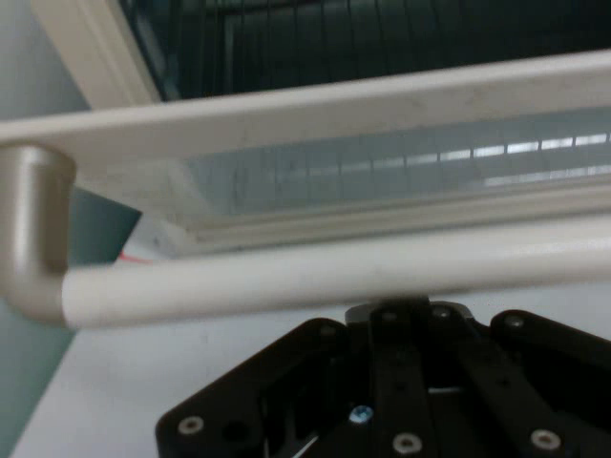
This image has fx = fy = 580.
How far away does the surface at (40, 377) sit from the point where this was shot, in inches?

17.9

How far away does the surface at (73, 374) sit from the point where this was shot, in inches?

15.5

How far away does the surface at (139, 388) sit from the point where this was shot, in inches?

15.0

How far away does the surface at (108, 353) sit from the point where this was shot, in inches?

15.7

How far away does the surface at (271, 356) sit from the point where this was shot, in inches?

5.1

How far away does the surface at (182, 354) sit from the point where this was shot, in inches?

15.4

